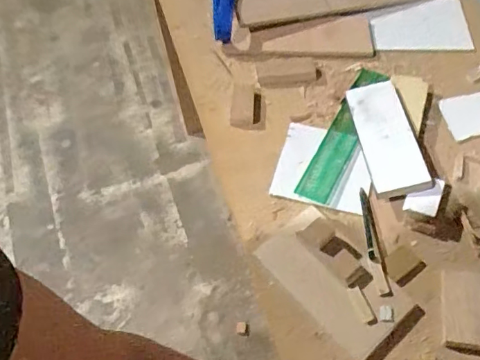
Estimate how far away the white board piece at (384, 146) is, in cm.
63.7
